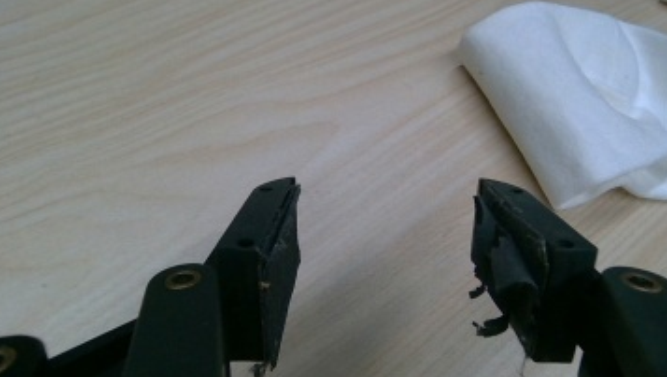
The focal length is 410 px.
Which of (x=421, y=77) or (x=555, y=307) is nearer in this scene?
(x=555, y=307)

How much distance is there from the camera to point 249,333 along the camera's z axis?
0.07 metres

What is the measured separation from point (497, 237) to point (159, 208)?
4.18 inches

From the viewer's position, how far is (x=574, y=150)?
0.14 metres

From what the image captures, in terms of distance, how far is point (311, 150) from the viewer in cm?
15.3

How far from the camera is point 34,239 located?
5.08 inches

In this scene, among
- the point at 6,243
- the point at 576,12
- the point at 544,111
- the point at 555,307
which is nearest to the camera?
the point at 555,307

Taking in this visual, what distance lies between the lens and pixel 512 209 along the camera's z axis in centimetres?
8.2

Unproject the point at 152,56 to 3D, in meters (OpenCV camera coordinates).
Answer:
(-0.075, -0.055, 0.172)

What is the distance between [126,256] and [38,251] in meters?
0.03

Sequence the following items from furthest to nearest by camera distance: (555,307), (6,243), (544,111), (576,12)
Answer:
(576,12)
(544,111)
(6,243)
(555,307)

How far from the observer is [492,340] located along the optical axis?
12.2 cm

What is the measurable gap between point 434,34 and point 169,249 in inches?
5.95

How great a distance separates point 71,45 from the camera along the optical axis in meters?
0.17

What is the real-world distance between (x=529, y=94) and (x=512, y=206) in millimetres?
88

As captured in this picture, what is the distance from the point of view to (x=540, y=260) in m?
0.07

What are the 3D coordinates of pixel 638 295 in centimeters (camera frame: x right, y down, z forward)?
(4.8, 1.7, 6.1)

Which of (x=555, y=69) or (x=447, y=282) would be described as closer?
(x=447, y=282)

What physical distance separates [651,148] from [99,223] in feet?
0.64

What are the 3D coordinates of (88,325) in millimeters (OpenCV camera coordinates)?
(-69, 39, 117)

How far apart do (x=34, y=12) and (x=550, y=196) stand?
0.737 ft

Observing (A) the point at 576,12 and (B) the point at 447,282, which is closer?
(B) the point at 447,282

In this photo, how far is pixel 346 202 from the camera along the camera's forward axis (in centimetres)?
14.3
